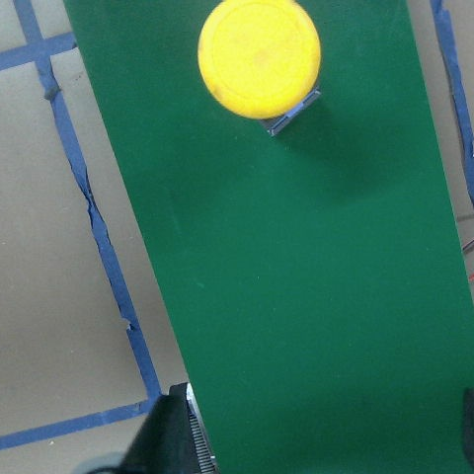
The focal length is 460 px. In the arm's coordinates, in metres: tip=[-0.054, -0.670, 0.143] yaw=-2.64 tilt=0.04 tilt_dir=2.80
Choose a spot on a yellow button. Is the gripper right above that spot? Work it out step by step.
Yellow button: pixel (259, 44)
Going straight down, the gripper lands at: (307, 338)
Gap right in the image ≈ -0.018 m
Gap up in the image ≈ 0.121 m
Image right, in the arm's axes = (cos(yaw), sin(yaw)) = (cos(-2.64), sin(-2.64)) = (-0.877, -0.481)
Image up, in the arm's axes = (-sin(yaw), cos(yaw)) = (0.481, -0.877)
Move = gap right · image right + gap up · image up = -0.018 · (-0.877, -0.481) + 0.121 · (0.481, -0.877) = (0.074, -0.097) m
Goal = tip + move = (-0.054, -0.670) + (0.074, -0.097) = (0.020, -0.767) m
Length of the move = √(0.074² + (-0.097)²) = 0.122 m
Lined up (within 0.02 m)? 0.122 ≥ 0.02, so no
